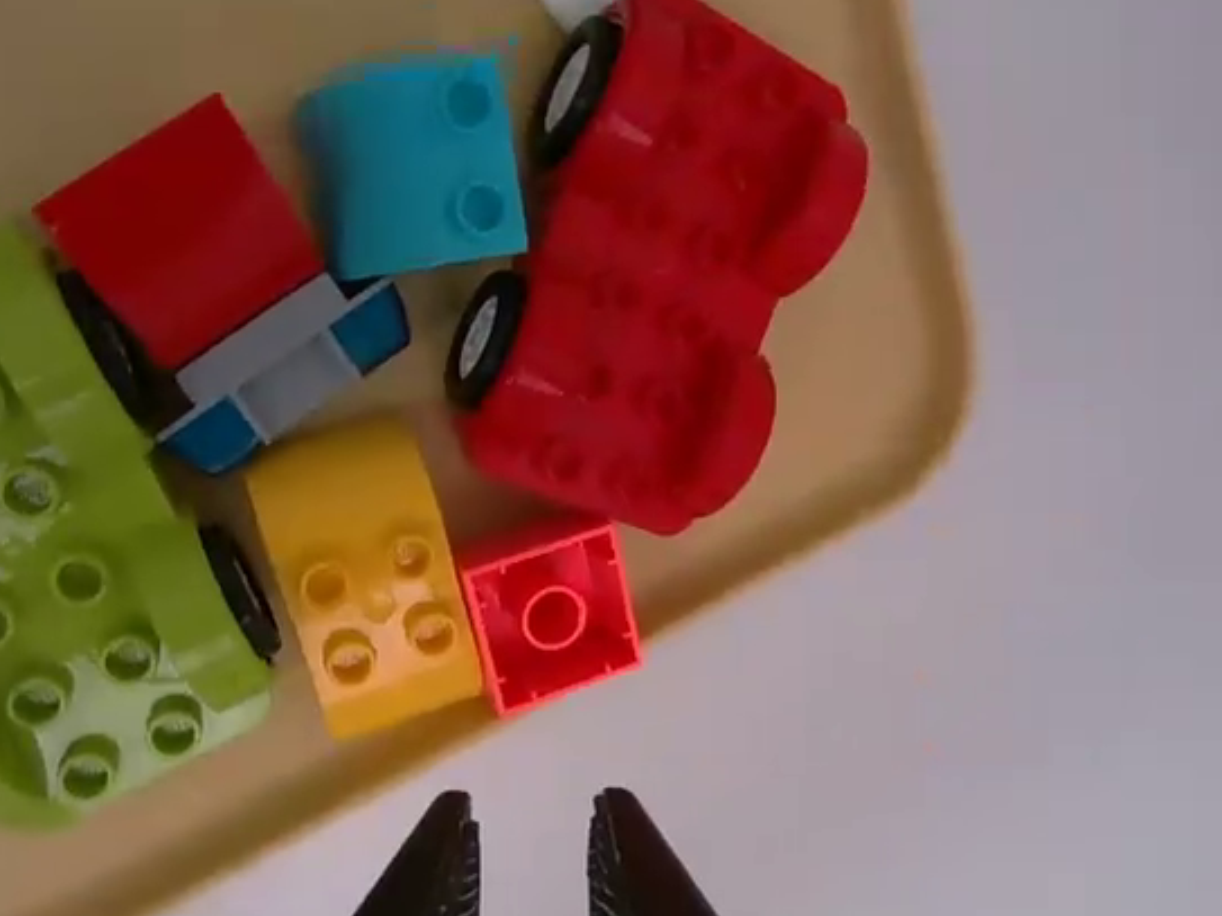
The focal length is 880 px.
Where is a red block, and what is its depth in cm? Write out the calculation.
Position in the image: (181, 230)
Opposite edges: (97, 292), (270, 178)
Apparent size = sqrt((270 - 97)^2 + (292 - 178)^2) = 207 px
True size ≈ 3.2 cm
Depth = focal length * true size / apparent size = 880 * 3.2 / 207 = 13.6 cm
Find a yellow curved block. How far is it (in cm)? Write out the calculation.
Position in the image: (345, 507)
Opposite edges: (321, 435), (414, 715)
Apparent size = sqrt((414 - 321)^2 + (715 - 435)^2) = 295 px
True size ≈ 5.8 cm
Depth = focal length * true size / apparent size = 880 * 5.8 / 295 = 17.3 cm
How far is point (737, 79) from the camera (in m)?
0.161
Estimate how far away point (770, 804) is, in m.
0.233
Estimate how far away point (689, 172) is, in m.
0.162
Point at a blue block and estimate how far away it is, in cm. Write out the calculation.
Position in the image: (406, 140)
Opposite edges: (393, 61), (428, 265)
Apparent size = sqrt((428 - 393)^2 + (265 - 61)^2) = 207 px
True size ≈ 3.2 cm
Depth = focal length * true size / apparent size = 880 * 3.2 / 207 = 13.6 cm
